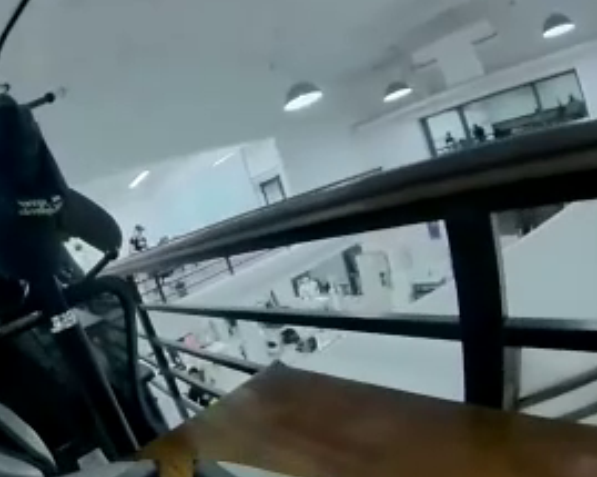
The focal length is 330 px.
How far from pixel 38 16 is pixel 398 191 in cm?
364.0

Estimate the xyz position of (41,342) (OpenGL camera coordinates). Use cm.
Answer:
(-48.5, -19.3, -49.3)

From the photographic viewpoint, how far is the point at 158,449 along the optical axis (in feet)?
1.377

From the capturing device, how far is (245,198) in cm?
567.4

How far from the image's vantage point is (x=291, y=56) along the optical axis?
502.3 cm

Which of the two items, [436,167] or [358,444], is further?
[436,167]

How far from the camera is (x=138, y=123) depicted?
3900mm

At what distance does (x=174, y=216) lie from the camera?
4998 mm

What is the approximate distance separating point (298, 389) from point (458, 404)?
24.0 centimetres

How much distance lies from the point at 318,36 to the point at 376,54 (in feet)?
3.926

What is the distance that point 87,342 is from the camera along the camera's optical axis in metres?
0.429

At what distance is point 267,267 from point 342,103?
3150 millimetres

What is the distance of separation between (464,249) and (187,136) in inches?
182.02

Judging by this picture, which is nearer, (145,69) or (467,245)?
(467,245)

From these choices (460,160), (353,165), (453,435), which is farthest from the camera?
(353,165)

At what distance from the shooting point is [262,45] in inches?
178.36

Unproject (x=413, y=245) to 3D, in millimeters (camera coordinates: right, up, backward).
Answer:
(2135, -89, -6556)

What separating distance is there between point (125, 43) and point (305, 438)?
4.294 meters

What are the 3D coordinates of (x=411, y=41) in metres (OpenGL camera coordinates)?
(1.919, 3.079, -5.344)

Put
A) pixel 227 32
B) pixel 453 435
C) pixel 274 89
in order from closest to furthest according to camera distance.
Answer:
pixel 453 435
pixel 227 32
pixel 274 89

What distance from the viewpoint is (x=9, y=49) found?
237.5 centimetres

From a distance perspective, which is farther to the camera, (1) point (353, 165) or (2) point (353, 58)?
(1) point (353, 165)

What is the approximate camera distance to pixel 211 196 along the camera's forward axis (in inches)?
210.22
